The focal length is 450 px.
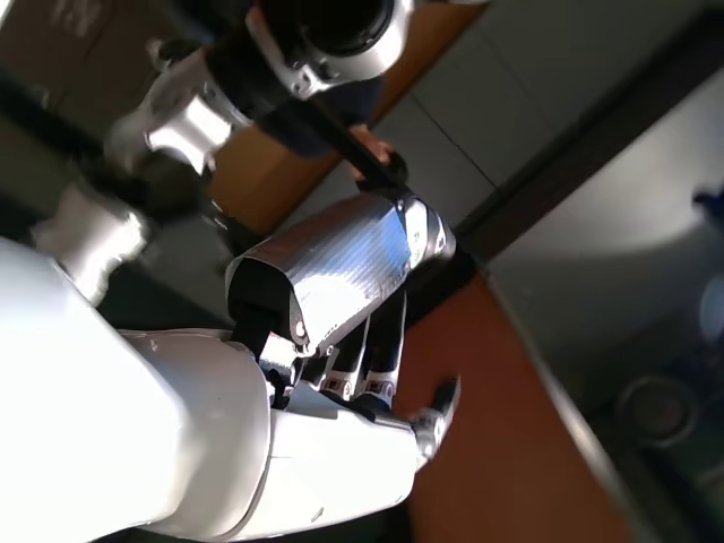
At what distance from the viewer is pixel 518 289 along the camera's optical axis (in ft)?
7.500

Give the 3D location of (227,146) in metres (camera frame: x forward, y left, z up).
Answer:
(2.285, 0.708, 0.658)

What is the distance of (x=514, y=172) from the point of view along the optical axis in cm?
225.2

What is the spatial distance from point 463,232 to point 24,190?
2.060 meters

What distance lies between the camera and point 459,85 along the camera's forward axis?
201.8 cm

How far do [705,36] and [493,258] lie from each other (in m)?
1.283

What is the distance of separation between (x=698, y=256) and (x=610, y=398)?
1080 mm

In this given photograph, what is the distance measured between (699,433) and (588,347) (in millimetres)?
821

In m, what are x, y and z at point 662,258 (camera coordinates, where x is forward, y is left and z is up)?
(2.233, -1.508, 0.078)

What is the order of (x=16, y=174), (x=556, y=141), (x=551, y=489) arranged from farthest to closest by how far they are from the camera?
(x=556, y=141) → (x=16, y=174) → (x=551, y=489)

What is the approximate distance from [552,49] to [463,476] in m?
1.987

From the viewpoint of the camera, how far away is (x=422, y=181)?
2254 mm

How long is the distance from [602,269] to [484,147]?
0.865 meters

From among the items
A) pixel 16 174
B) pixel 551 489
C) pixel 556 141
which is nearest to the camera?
pixel 551 489

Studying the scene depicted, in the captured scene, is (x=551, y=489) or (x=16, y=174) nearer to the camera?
(x=551, y=489)

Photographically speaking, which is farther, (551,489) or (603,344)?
(603,344)

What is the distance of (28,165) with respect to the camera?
5.856 ft

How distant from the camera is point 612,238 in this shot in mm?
2144

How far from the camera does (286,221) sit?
241.4 centimetres

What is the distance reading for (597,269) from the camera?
224.4 cm

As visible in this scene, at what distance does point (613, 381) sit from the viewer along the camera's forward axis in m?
2.743

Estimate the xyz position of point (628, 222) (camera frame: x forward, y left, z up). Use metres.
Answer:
(2.100, -1.254, 0.246)
